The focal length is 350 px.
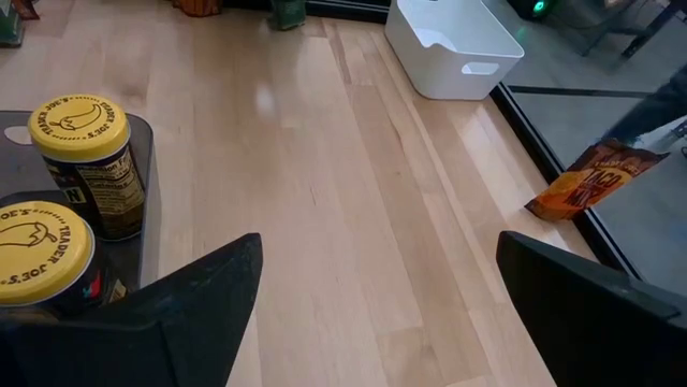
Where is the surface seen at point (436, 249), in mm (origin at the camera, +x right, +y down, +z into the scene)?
(95, 59, 352)

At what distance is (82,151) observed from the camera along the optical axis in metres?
0.197

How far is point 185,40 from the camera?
446mm

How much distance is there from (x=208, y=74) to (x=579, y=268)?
0.433 metres

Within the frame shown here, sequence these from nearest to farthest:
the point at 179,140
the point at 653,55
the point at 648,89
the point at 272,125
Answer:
the point at 179,140, the point at 272,125, the point at 648,89, the point at 653,55

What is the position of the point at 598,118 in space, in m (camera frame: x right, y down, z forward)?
(1.795, -0.510, 2.412)

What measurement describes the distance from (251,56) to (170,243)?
280 millimetres

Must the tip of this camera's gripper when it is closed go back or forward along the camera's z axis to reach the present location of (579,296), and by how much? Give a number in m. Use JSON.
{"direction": "back", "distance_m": 0.035}

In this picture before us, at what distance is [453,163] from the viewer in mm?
432

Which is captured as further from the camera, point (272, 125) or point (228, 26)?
point (228, 26)

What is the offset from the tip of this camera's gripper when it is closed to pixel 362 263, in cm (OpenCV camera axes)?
(0.8, 4.8, 21.4)

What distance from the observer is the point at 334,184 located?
368 mm

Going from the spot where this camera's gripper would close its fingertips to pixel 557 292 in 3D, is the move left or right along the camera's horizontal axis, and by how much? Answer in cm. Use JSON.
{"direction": "right", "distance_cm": 4.0}

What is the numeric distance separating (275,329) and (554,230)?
1.108 feet

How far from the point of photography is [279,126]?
0.398 m

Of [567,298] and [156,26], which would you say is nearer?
[567,298]

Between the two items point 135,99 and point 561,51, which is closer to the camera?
point 135,99

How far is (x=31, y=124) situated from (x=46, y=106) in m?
0.014

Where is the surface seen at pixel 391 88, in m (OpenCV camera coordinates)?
(0.069, -0.146, 0.493)

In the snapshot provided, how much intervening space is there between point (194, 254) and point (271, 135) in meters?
0.156

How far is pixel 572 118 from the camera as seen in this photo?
232.3 cm

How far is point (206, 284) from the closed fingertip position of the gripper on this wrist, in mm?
53

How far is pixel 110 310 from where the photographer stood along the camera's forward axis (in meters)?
0.061

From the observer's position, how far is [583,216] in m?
0.416

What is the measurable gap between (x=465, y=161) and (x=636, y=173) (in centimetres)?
17.0

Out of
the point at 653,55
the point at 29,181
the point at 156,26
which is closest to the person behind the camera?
the point at 29,181

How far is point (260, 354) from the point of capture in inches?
10.23
